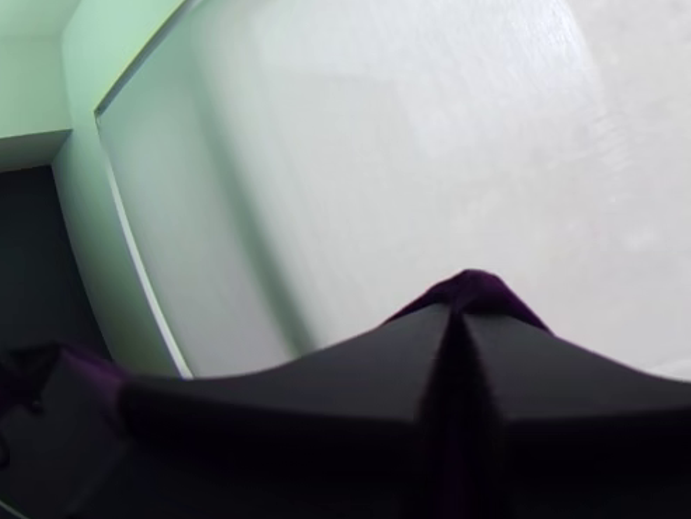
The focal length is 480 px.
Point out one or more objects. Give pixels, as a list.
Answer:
- t-shirt [477, 288]

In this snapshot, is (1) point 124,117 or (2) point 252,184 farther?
(1) point 124,117

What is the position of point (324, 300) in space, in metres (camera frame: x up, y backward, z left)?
(-0.082, -0.955, 0.043)

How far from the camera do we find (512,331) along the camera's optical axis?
0.250ft

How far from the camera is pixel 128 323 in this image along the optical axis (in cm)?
151.0

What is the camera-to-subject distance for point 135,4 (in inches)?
41.36

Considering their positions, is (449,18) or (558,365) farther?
(449,18)

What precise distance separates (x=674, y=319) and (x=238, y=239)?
33.73 inches

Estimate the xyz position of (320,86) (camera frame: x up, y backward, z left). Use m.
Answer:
(0.298, -0.805, 0.052)

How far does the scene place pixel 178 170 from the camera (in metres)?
1.099

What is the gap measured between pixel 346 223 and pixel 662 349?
57.4 centimetres

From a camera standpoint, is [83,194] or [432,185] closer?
[432,185]

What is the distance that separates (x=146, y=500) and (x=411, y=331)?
0.169 ft

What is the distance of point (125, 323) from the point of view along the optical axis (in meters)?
1.523

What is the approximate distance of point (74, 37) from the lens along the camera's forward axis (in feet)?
4.250

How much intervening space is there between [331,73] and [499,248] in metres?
0.409

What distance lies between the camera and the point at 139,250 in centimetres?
131.1

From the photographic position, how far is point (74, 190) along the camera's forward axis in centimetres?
150.1
